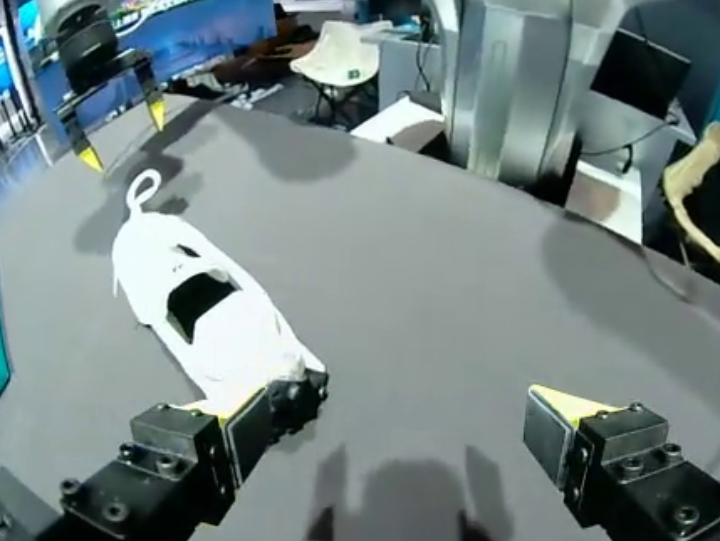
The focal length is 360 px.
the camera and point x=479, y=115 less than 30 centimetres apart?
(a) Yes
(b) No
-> b
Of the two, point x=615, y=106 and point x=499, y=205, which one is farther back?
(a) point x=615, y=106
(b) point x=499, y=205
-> a
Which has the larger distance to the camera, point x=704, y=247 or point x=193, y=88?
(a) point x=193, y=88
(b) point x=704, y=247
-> a
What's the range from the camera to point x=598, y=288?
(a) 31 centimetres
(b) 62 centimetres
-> a
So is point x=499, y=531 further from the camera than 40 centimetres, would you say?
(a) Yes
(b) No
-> b
